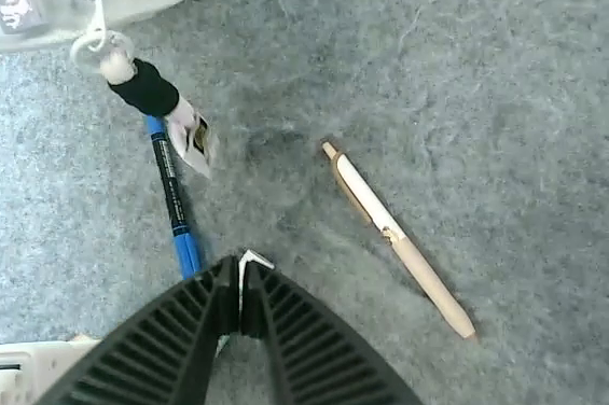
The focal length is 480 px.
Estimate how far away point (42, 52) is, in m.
0.38
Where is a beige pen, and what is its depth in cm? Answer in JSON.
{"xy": [393, 241], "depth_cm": 28.5}
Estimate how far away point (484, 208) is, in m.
0.28
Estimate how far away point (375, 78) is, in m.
0.31
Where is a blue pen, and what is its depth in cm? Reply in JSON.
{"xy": [172, 209], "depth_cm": 32.3}
